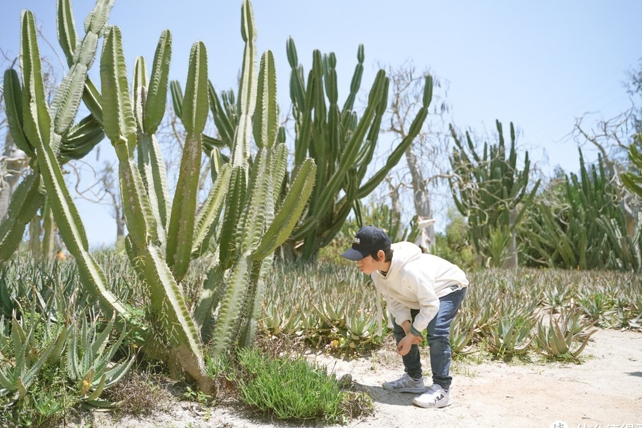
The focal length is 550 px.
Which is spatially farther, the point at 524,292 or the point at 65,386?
the point at 524,292

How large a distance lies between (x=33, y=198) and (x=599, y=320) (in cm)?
694

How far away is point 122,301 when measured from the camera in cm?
450

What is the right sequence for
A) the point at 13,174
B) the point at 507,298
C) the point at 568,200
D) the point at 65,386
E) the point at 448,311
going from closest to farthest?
the point at 65,386, the point at 448,311, the point at 507,298, the point at 13,174, the point at 568,200

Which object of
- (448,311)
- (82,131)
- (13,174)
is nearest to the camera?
(448,311)

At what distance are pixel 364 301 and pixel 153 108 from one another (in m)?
3.04

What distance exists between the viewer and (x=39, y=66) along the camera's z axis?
166 inches

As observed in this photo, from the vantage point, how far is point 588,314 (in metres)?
7.63

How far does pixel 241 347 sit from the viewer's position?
14.1 feet

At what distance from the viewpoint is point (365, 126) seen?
8.99 meters

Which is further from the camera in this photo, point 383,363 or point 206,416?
point 383,363

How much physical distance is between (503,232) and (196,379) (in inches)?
511

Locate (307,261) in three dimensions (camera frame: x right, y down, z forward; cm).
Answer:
(-24, 87, 1000)

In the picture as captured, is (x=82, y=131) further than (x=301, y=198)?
Yes

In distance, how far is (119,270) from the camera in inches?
241

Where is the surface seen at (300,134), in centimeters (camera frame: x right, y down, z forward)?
(-36, -134, 934)

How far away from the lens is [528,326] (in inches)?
227

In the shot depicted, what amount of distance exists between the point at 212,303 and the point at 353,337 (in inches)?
62.0

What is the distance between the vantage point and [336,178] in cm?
899

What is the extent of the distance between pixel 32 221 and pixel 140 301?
762 cm

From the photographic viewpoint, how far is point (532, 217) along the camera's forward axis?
732 inches

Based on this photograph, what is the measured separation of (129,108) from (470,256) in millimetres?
14578

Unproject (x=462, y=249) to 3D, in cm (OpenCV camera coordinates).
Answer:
(466, 118, 1813)
